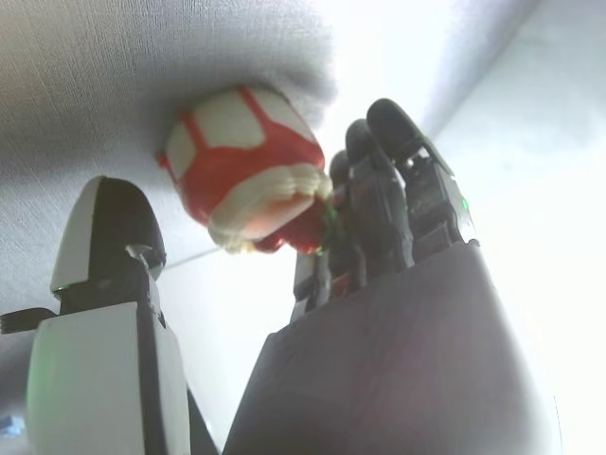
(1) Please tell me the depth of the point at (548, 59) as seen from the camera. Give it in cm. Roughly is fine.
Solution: That's 19 centimeters.
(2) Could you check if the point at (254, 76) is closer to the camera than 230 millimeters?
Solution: Yes
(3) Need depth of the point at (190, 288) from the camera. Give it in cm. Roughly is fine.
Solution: Depth: 21 centimeters.
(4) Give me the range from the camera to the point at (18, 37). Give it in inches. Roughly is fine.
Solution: 3 inches or so.
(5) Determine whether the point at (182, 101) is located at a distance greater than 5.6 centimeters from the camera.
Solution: Yes
